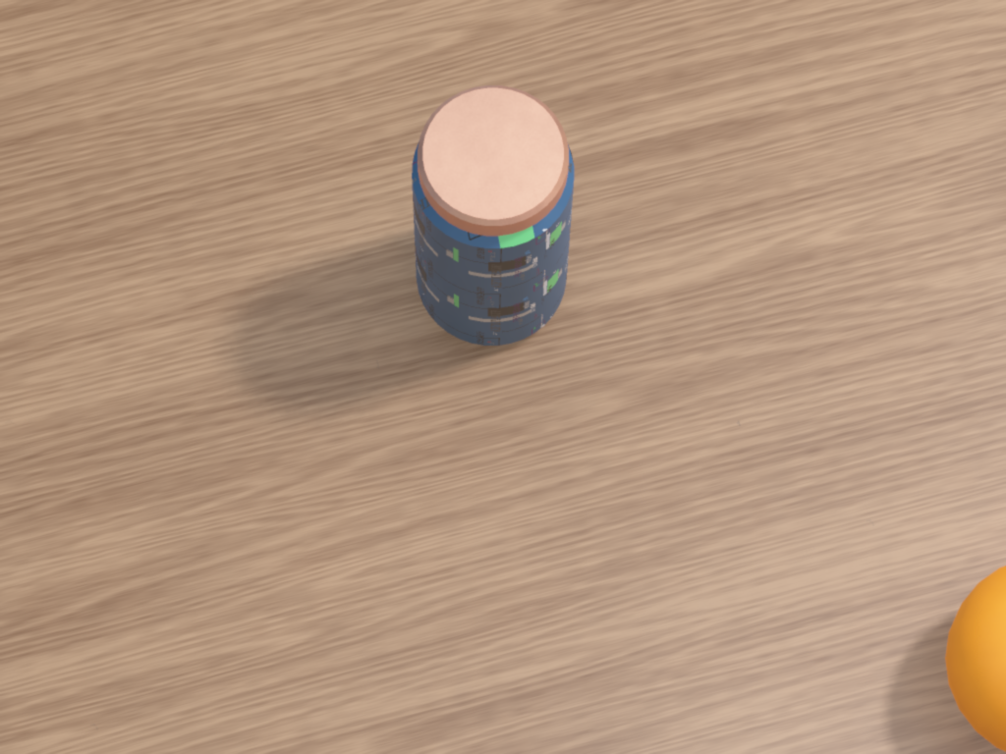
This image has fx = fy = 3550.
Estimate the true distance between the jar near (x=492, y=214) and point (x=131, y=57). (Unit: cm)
25 cm
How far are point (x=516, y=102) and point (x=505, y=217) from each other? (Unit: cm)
5 cm
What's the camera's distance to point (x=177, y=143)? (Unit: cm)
152 cm
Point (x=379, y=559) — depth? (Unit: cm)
147 cm
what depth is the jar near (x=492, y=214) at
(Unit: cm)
136 cm
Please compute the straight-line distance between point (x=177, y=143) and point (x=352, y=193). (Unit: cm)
8 cm
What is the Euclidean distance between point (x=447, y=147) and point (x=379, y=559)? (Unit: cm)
19 cm
